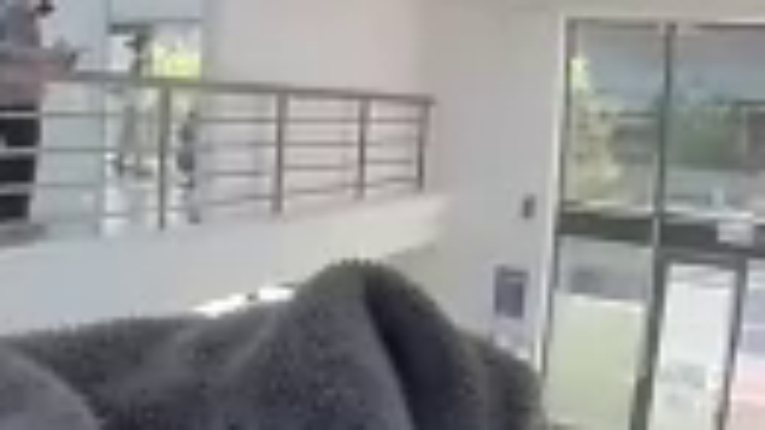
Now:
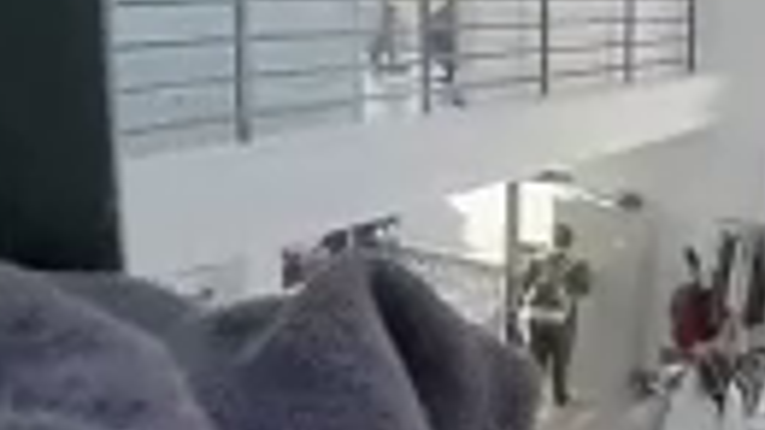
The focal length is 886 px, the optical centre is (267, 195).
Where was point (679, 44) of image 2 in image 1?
[409, 164]
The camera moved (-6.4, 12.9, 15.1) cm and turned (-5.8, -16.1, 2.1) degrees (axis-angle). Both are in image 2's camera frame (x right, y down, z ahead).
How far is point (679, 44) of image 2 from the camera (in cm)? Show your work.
Same point in image 1: (409, 164)
Lens distortion: too large to triangulate
Depth by eye ≈ 704.6 cm
